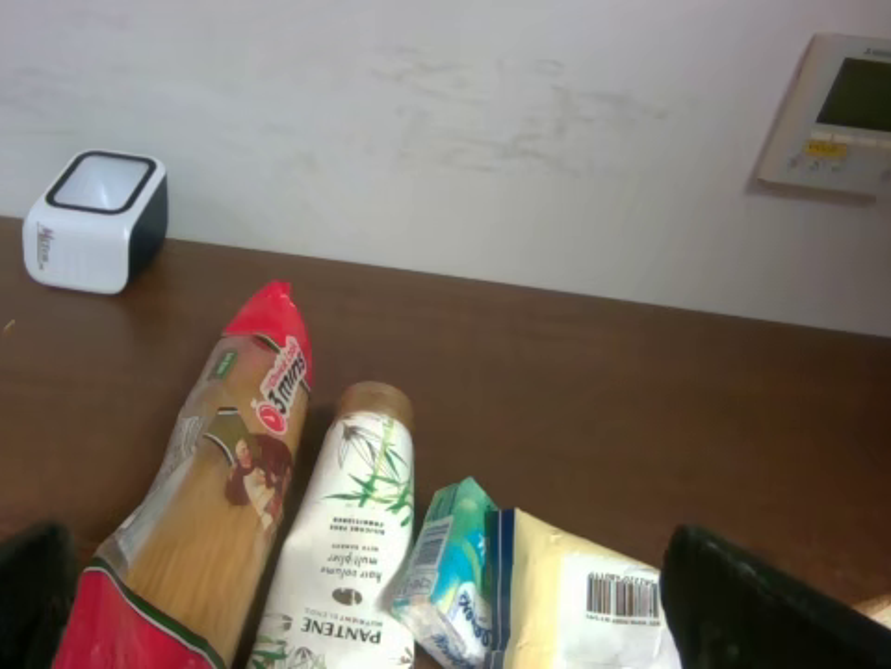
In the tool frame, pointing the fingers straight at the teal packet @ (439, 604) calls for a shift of 1.1 in right and 4.9 in down.
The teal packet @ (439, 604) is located 6.4 in from the end effector's fingertips.
